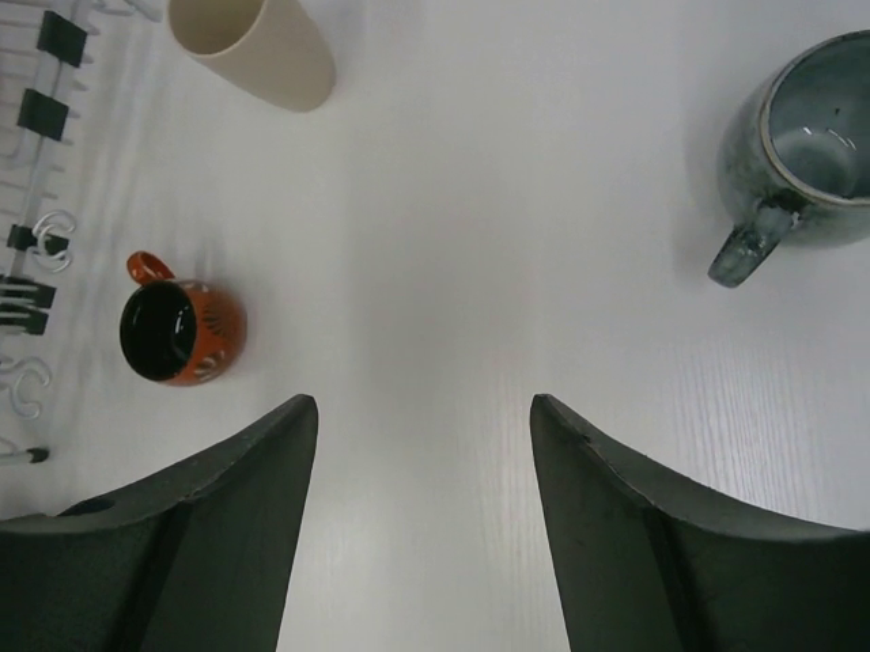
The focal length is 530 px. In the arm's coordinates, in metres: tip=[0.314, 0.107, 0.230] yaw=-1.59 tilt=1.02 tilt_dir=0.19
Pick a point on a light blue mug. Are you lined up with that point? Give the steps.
Light blue mug: pixel (802, 136)
Where the gripper would land if lowered vertically: (529, 396)
Offset right in the image ≈ 0.163 m
Offset up in the image ≈ 0.150 m
Image right, in the arm's axes = (cos(yaw), sin(yaw)) = (cos(-1.59), sin(-1.59)) = (-0.019, -1.000)
Image up, in the arm's axes = (-sin(yaw), cos(yaw)) = (1.000, -0.019)
Move = offset right × image right + offset up × image up = 0.163 × (-0.019, -1.000) + 0.150 × (1.000, -0.019) = (0.147, -0.166) m
New position = tip + move = (0.314, 0.107) + (0.147, -0.166) = (0.461, -0.059) m
Distance to move = √(0.147² + (-0.166)²) = 0.222 m
Lined up (within 0.02 m)? 0.222 ≥ 0.02, so no
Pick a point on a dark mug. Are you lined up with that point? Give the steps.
Dark mug: pixel (177, 330)
Where the gripper would land if lowered vertically: (529, 396)
Offset right in the image ≈ -0.274 m
Offset up in the image ≈ 0.049 m
Image right, in the arm's axes = (cos(yaw), sin(yaw)) = (cos(-1.59), sin(-1.59)) = (-0.019, -1.000)
Image up, in the arm's axes = (-sin(yaw), cos(yaw)) = (1.000, -0.019)
Move = offset right × image right + offset up × image up = -0.274 × (-0.019, -1.000) + 0.049 × (1.000, -0.019) = (0.054, 0.273) m
New position = tip + move = (0.314, 0.107) + (0.054, 0.273) = (0.368, 0.380) m
Distance to move = √(0.054² + 0.273²) = 0.278 m
Lined up (within 0.02 m)? 0.278 ≥ 0.02, so no
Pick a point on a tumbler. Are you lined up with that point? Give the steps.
Tumbler: pixel (258, 48)
Where the gripper would land if lowered vertically: (529, 396)
Offset right in the image ≈ -0.151 m
Offset up in the image ≈ 0.215 m
Image right, in the arm's axes = (cos(yaw), sin(yaw)) = (cos(-1.59), sin(-1.59)) = (-0.019, -1.000)
Image up, in the arm's axes = (-sin(yaw), cos(yaw)) = (1.000, -0.019)
Move = offset right × image right + offset up × image up = -0.151 × (-0.019, -1.000) + 0.215 × (1.000, -0.019) = (0.218, 0.147) m
New position = tip + move = (0.314, 0.107) + (0.218, 0.147) = (0.532, 0.254) m
Distance to move = √(0.218² + 0.147²) = 0.263 m
Lined up (within 0.02 m)? 0.263 ≥ 0.02, so no
